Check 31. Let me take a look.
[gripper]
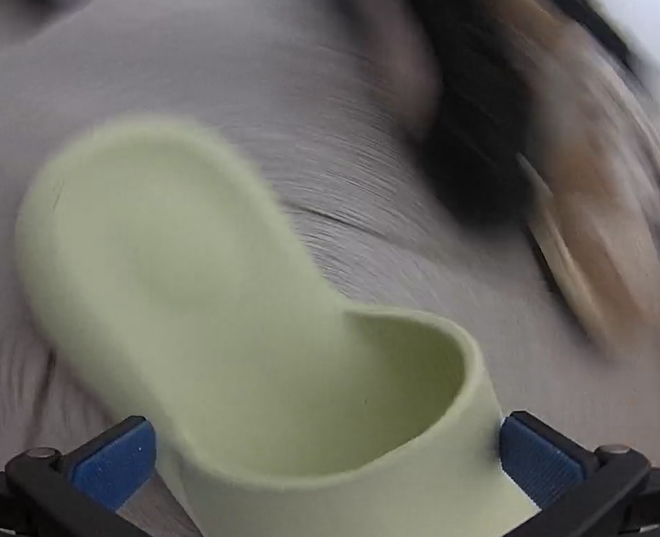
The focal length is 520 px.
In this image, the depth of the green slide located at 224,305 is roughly 15.4 centimetres.
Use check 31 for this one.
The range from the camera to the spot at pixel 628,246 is 26.1 centimetres.
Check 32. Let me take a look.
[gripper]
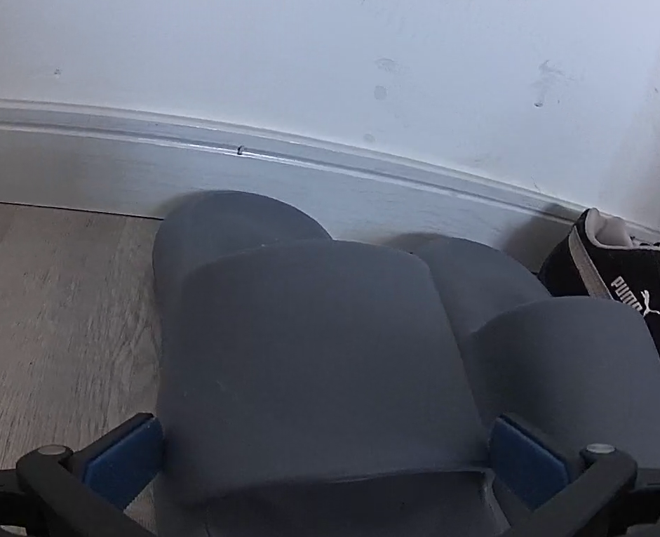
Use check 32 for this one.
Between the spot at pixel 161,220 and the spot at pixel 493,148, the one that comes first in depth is the spot at pixel 161,220.
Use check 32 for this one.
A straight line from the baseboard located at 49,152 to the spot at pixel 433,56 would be 24.4 centimetres long.
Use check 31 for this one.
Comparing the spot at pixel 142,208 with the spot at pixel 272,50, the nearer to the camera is the spot at pixel 142,208.
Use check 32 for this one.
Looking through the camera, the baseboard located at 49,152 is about 27.7 centimetres away.
